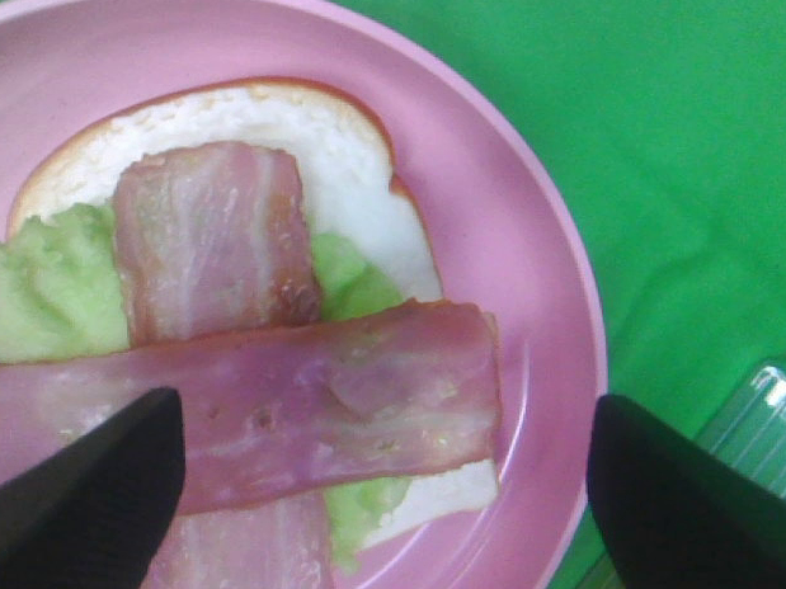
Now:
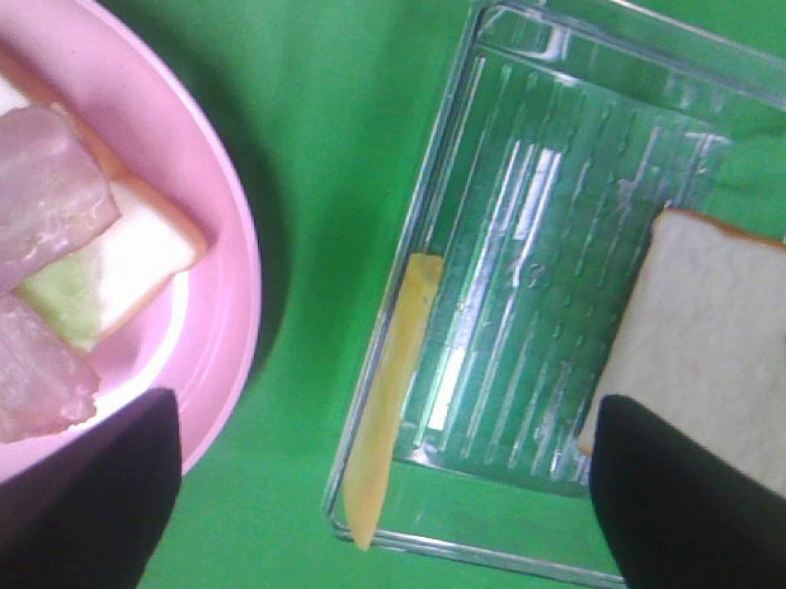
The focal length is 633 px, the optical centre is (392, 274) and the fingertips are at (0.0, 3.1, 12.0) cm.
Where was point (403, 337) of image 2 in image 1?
out of view
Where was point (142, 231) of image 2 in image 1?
[476, 476]
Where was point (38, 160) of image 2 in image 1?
[444, 366]
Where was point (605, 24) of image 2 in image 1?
out of view
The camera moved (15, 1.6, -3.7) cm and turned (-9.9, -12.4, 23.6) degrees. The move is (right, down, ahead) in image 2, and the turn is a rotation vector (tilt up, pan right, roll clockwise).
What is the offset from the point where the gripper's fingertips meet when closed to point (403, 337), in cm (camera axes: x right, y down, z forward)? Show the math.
In image 1: out of view, so can't triangulate
Depth ≈ 18.0 cm
Right of the camera = (x − centre x) × depth / focal length = (403 − 392) × 18.0 / 633 = 0.3 cm
Down from the camera = (y − centre y) × depth / focal length = (337 − 274) × 18.0 / 633 = 1.8 cm
From the fingertips = (right, down, depth) − fingertips = (0.3, 1.8, 18.0) − (0.0, 3.1, 12.0) = (0.3, -1.3, 6.0) cm
Between the fingers? no
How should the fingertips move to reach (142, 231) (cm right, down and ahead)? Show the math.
In image 1: (476, 476)
Lens distortion: small
Corrected for the turn = (476, 476) rotated by (9.9, 12.4, -23.6) degrees = (669, 293)
Parallax in x = 669 − 142 = 527 px
Pixels from centre = 669 − 392 = 277 px
Depth = (focal length × move right − pixels from centre × move ahead) / parallax = (633 × 15 − 277 × (-3.7)) / 527 = (9495 − (-1024.9)) / 527 = 10519.9 / 527 = 20.0 cm
Right of the camera = (x − centre x) × depth / focal length = (142 − 392) × 20.0 / 633 = -7.9 cm
Down from the camera = (y − centre y) × depth / focal length = (231 − 274) × 20.0 / 633 = -1.4 cm
From the fingertips = (right, down, depth) − fingertips = (-7.9, -1.4, 20.0) − (0.0, 3.1, 12.0) = (-7.9, -4.5, 8.0) cm
Between the fingers? no
